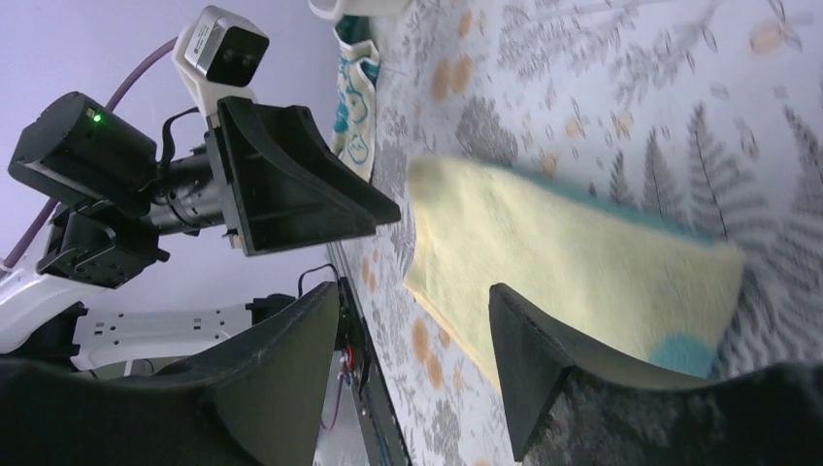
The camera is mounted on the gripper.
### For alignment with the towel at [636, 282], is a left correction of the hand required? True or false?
false

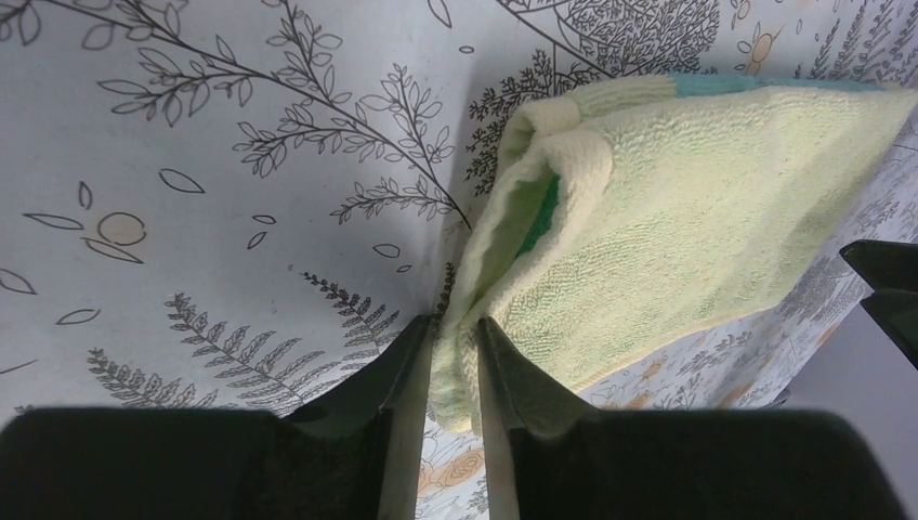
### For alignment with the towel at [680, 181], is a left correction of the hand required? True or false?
false

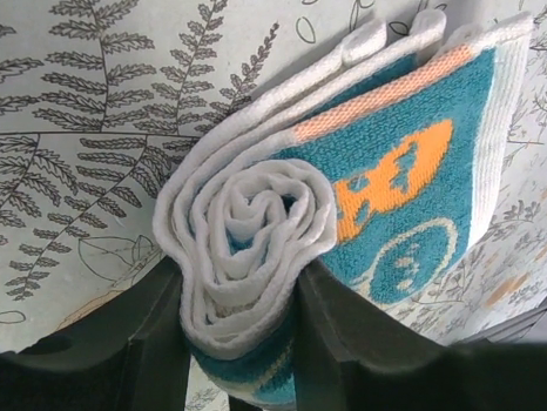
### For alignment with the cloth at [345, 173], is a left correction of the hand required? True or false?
false

